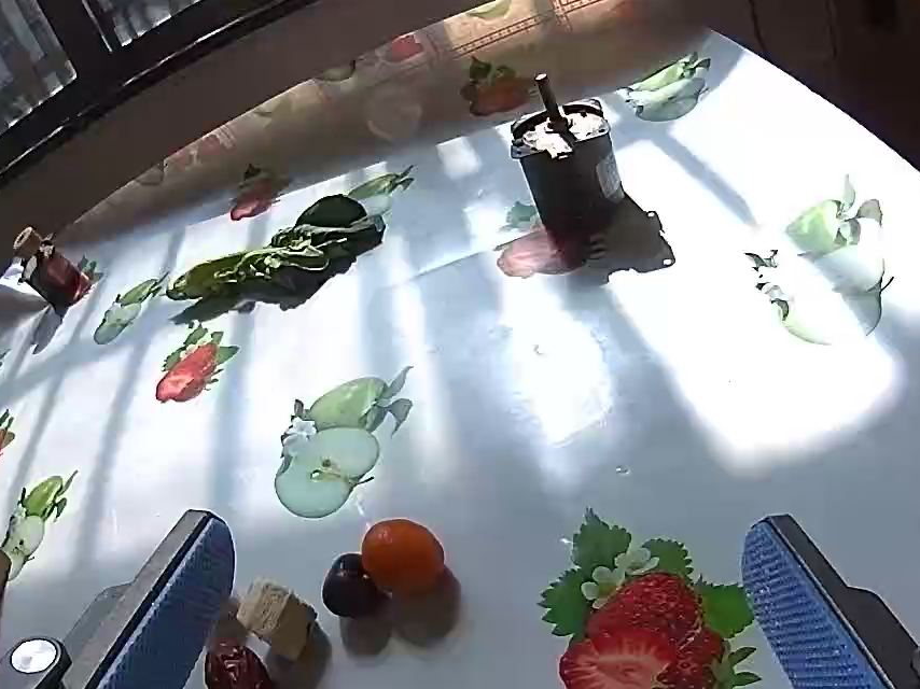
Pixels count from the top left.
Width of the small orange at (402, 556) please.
roughly 3.3cm
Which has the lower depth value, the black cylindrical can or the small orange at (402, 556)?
the small orange
